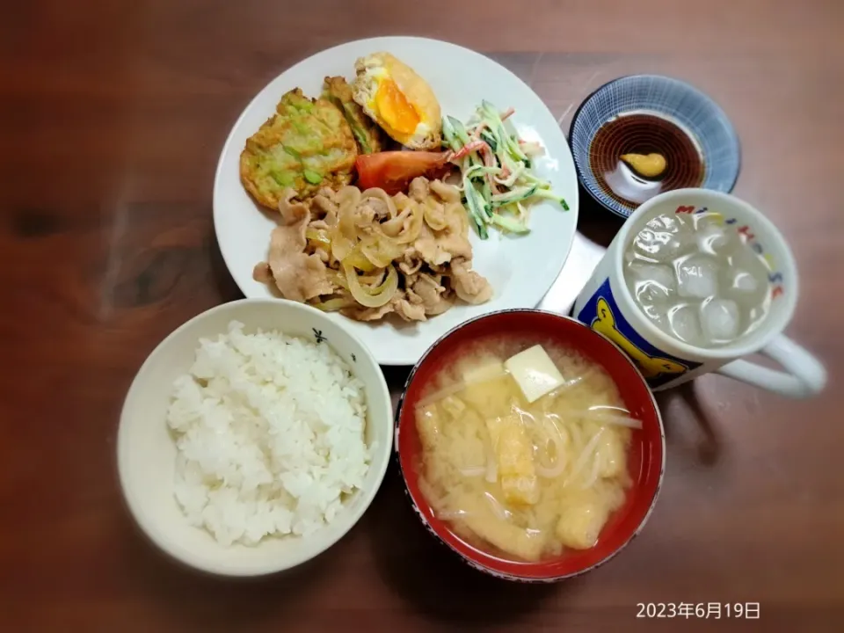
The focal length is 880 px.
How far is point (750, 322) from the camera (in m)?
0.386
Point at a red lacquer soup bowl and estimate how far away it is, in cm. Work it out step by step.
Position in the image: (638, 449)
Endpoints: (448, 333), (630, 539)
Size in the image = √((630 - 448)² + (539 - 333)²) = 275 px
Actual size ≈ 12.2 cm
Distance = focal length · actual size / size in the image = 880 · 12.2 / 275 = 39.0 cm
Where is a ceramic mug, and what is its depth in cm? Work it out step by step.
Position in the image: (680, 354)
Endpoints: (600, 263), (825, 372)
Size in the image = √((825 - 600)² + (372 - 263)²) = 250 px
Actual size ≈ 10.9 cm
Distance = focal length · actual size / size in the image = 880 · 10.9 / 250 = 38.4 cm
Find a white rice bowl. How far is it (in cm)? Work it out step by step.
Position in the image: (230, 444)
Endpoints: (149, 536), (360, 344)
Size in the image = √((360 - 149)² + (536 - 344)²) = 285 px
Actual size ≈ 12.9 cm
Distance = focal length · actual size / size in the image = 880 · 12.9 / 285 = 39.8 cm
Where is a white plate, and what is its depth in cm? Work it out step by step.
Position in the image: (456, 100)
Endpoints: (219, 163), (575, 203)
Size in the image = √((575 - 219)² + (203 - 163)²) = 358 px
Actual size ≈ 19.2 cm
Distance = focal length · actual size / size in the image = 880 · 19.2 / 358 = 47.2 cm
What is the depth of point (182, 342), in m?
0.398
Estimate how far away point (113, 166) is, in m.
0.502
